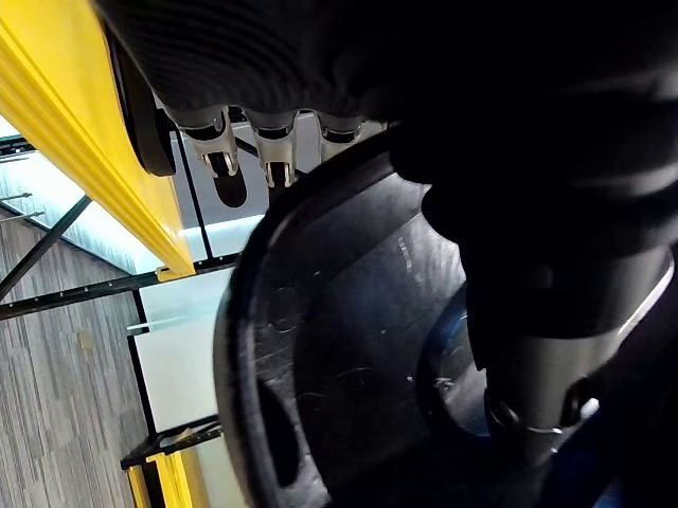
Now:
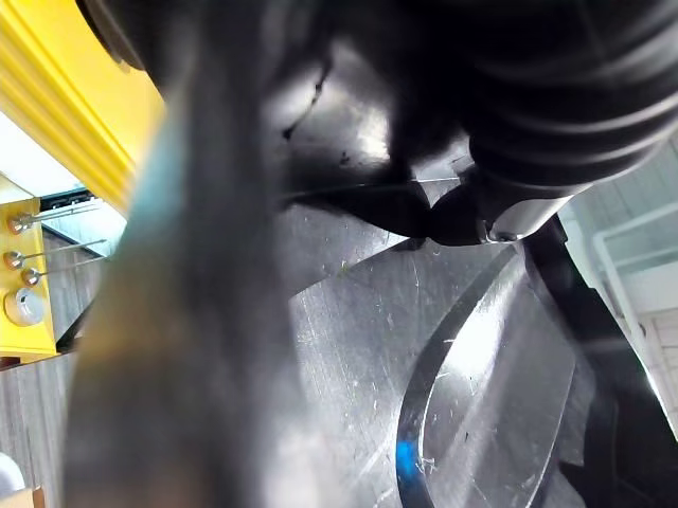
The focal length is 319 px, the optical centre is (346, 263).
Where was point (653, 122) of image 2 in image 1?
on the gripper
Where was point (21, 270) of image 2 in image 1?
out of view
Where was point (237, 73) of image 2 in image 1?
moved
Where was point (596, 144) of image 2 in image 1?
on the gripper
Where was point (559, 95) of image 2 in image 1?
on the gripper
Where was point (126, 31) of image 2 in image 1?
on the gripper
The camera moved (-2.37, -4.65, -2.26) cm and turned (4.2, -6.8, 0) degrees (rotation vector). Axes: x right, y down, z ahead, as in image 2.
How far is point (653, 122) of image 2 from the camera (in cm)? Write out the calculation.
Same point in image 1: it moves with the camera, so can't triangulate
Depth: about 6.0 cm
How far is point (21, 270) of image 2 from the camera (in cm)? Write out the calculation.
Same point in image 1: out of view, so can't triangulate
Depth: about 76.7 cm
